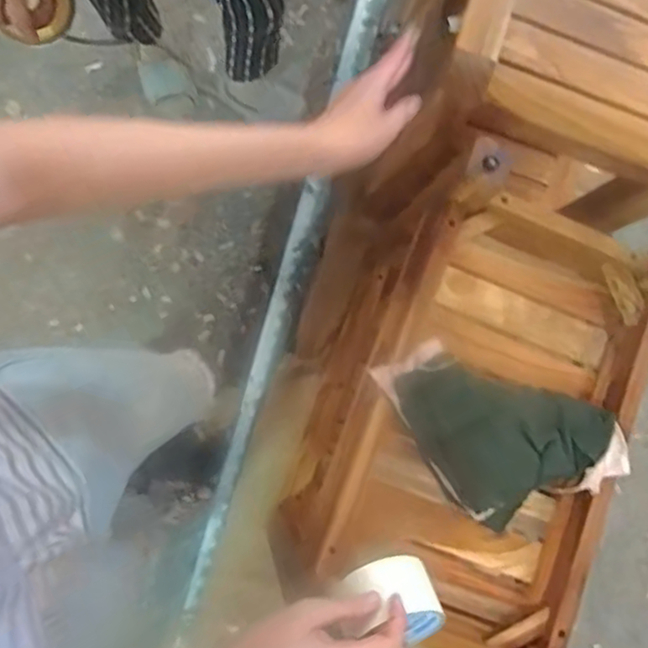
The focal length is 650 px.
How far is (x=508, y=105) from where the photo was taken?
67.5 cm

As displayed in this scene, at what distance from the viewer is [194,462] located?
1374 mm

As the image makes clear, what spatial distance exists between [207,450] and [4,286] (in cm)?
54.2

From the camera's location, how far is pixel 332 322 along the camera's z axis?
3.533 feet

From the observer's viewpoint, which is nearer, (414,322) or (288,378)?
(414,322)

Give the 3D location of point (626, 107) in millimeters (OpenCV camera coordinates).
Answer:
(313, -224, 672)

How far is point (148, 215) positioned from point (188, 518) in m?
0.644

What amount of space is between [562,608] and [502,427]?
7.92 inches

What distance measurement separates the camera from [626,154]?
0.686 meters

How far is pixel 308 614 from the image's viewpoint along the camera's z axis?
1.588 ft

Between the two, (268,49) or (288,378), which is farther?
(268,49)

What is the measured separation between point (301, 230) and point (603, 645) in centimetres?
116.5

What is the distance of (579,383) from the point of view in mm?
760

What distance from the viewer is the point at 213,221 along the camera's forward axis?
1439 millimetres

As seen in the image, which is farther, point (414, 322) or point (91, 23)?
point (91, 23)

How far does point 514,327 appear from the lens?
30.03 inches

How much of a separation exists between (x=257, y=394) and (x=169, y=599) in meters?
0.454

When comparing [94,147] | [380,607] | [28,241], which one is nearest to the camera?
[94,147]

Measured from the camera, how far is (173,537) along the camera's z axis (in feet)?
4.318

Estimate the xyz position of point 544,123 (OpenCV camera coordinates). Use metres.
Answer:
(0.231, -0.210, 0.681)

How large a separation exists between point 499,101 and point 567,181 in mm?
468

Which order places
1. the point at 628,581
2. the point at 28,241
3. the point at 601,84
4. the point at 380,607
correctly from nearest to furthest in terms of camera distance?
the point at 380,607 → the point at 601,84 → the point at 28,241 → the point at 628,581

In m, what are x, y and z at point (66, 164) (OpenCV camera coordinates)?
(-0.155, -0.096, 0.393)
